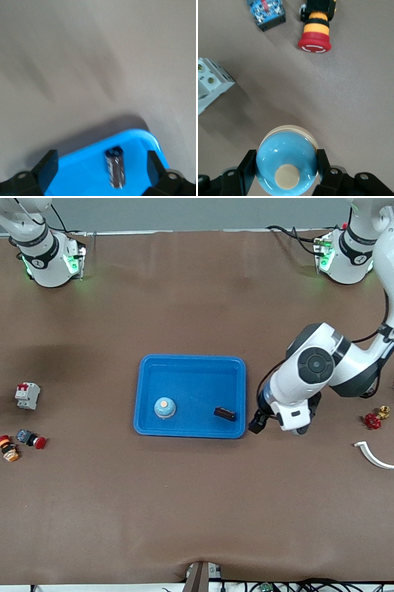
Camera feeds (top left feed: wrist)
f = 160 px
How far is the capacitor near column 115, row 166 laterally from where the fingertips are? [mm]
15 mm to the right, roughly.
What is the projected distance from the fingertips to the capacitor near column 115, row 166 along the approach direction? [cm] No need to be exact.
8 cm in the pointing direction.
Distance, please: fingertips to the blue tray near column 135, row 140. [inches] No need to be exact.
approx 4 in
